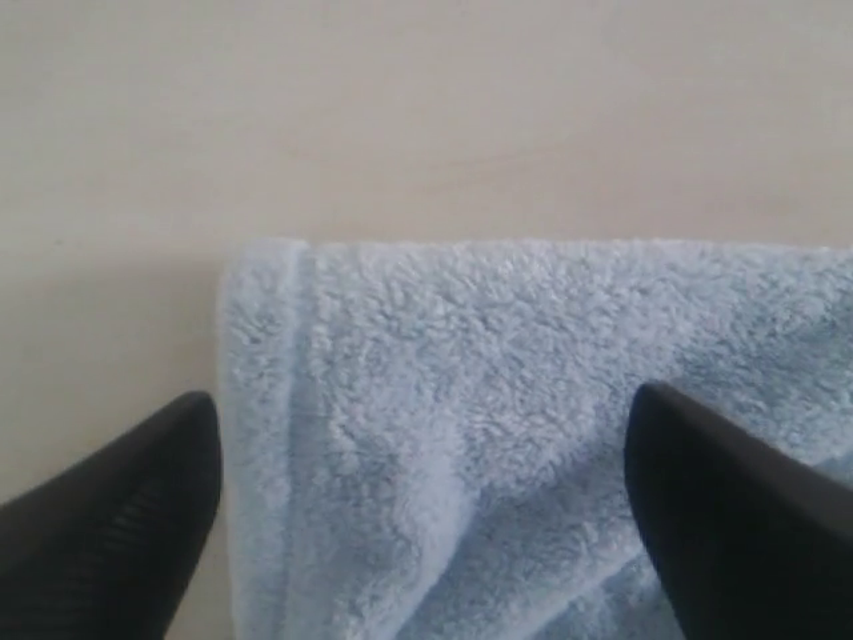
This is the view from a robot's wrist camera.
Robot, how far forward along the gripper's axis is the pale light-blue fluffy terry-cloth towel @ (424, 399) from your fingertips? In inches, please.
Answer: 1.6 inches
